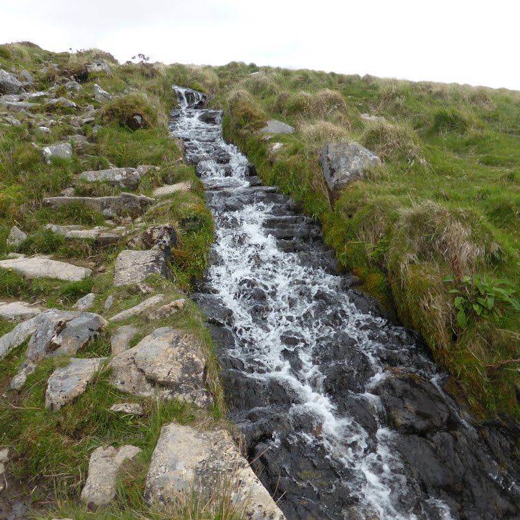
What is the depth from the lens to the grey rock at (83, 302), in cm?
539.5
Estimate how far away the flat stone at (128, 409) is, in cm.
367.4
